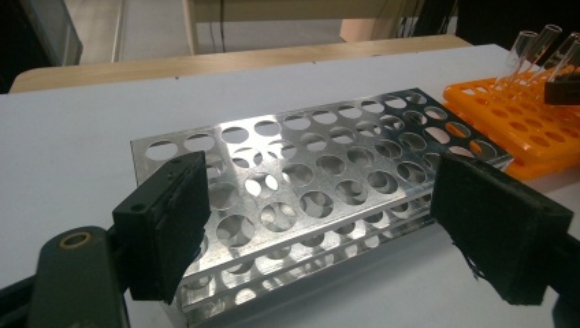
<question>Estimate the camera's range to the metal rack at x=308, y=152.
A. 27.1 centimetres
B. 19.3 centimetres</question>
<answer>B</answer>
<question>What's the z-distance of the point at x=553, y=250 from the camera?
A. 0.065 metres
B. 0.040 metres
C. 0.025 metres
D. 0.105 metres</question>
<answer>A</answer>
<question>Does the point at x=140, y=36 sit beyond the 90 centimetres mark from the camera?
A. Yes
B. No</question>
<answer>A</answer>
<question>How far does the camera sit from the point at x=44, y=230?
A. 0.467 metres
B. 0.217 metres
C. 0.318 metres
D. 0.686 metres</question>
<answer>B</answer>
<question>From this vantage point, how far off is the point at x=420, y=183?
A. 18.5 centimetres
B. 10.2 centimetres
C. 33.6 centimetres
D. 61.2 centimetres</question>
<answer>A</answer>
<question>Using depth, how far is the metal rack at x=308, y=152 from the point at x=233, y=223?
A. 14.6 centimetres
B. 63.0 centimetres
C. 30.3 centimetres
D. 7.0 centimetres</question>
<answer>D</answer>
